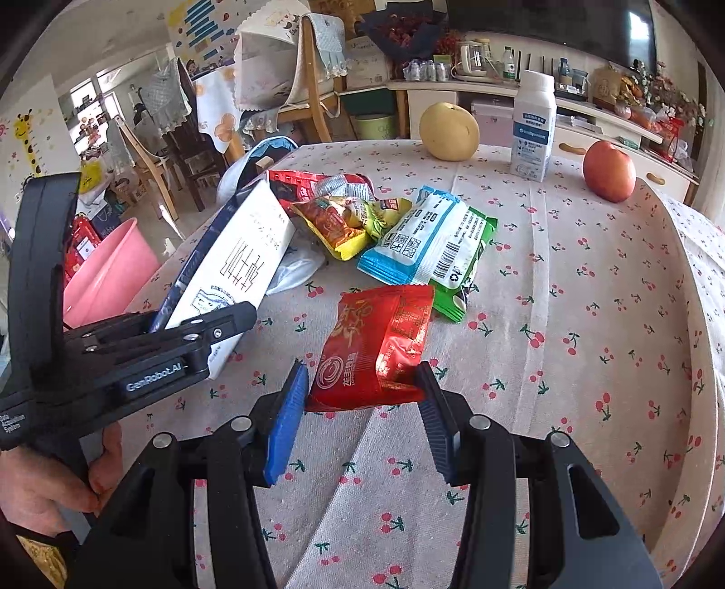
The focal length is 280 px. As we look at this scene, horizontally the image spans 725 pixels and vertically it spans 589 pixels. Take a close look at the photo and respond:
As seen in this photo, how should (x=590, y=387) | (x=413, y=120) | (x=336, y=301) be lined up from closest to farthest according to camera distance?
(x=590, y=387), (x=336, y=301), (x=413, y=120)

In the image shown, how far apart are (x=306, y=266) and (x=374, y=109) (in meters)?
1.48

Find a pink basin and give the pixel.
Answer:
(104, 272)

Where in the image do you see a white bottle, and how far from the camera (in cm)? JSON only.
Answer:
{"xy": [534, 127], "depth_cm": 22.1}

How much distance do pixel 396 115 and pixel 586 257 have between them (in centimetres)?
144.9

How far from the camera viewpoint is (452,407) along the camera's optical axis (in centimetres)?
8.2

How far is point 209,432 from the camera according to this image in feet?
0.46

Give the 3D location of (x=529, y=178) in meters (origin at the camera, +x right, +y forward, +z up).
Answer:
(0.200, 0.273, 0.147)

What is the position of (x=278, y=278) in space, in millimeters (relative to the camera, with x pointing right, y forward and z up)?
(-63, 198, 16)

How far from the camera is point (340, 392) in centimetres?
10.5

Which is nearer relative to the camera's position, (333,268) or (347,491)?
(347,491)

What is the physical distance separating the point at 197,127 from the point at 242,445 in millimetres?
1523

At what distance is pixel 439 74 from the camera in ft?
3.11

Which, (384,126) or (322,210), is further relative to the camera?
(384,126)

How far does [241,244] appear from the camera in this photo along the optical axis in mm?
162

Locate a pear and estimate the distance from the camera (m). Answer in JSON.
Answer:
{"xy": [449, 132], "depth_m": 0.282}

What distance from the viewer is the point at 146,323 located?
14.8cm

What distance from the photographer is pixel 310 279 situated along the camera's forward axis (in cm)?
21.3

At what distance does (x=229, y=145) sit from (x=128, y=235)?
118.7 cm

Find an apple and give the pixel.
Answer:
(608,170)

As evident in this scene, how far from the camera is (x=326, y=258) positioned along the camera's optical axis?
22.7cm

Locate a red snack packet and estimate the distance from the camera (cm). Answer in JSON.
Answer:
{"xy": [376, 345], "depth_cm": 11.3}
